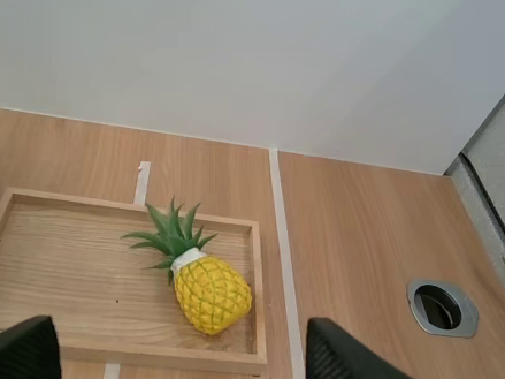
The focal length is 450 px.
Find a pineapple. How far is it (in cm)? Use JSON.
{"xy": [213, 293], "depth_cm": 36.8}
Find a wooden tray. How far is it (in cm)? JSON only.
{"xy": [52, 257], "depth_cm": 42.0}
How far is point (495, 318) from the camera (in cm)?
49.5
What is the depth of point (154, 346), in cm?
36.9
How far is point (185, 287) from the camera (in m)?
0.378
